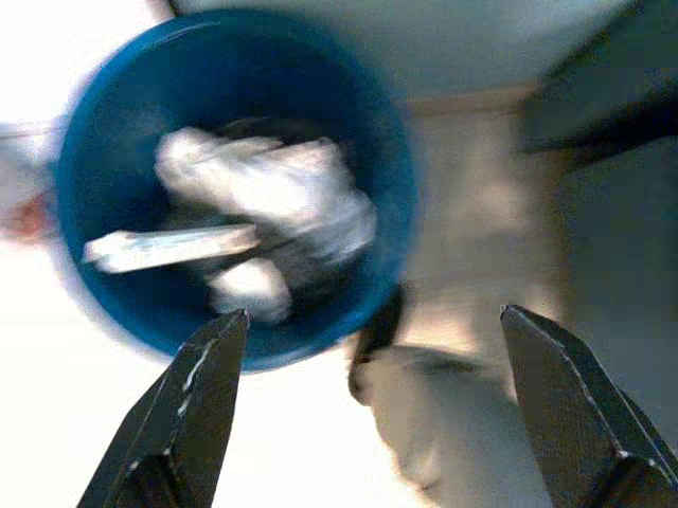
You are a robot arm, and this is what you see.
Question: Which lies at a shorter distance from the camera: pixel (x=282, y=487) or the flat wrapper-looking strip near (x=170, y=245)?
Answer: the flat wrapper-looking strip near (x=170, y=245)

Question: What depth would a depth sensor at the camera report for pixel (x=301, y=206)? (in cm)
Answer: around 47.4 cm

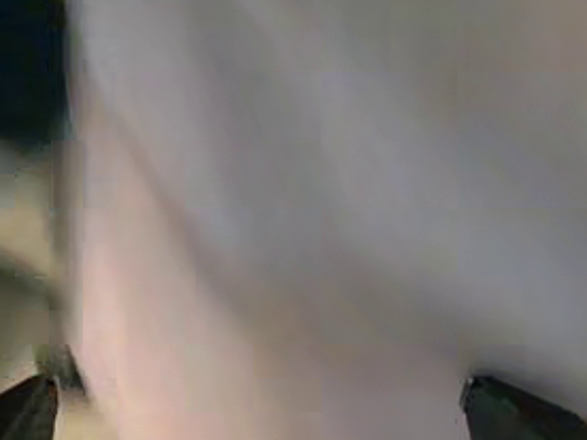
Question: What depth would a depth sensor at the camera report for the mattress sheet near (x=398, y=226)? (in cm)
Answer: around 10.5 cm

